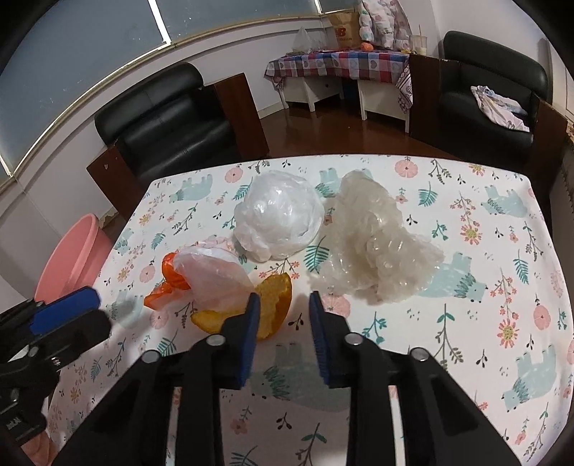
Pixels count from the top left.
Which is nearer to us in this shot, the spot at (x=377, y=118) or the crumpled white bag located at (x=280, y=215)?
The crumpled white bag located at (x=280, y=215).
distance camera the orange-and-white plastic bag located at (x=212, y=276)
About 0.12m.
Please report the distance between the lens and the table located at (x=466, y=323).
About 0.10m.
